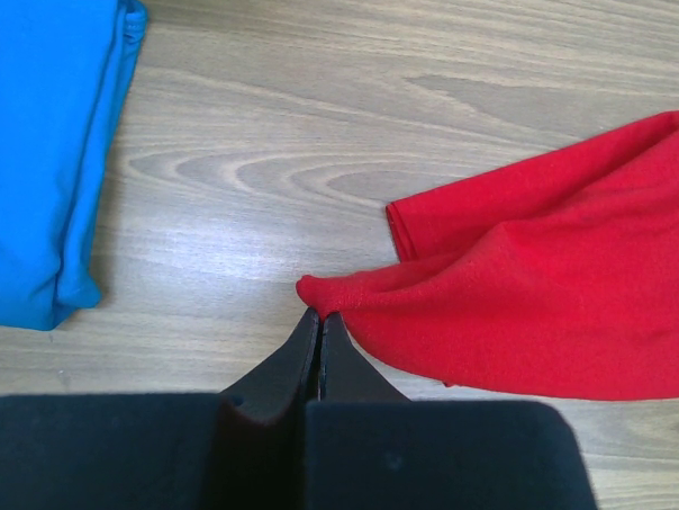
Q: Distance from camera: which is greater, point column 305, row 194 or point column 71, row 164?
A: point column 305, row 194
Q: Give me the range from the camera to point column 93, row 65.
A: about 24.4cm
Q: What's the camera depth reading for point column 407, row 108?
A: about 29.1cm
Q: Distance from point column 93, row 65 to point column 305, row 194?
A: about 13.7cm
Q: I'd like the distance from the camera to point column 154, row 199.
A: about 26.5cm
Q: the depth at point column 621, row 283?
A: about 29.1cm
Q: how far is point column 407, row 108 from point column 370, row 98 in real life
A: about 2.5cm
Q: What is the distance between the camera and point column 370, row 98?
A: about 28.8cm
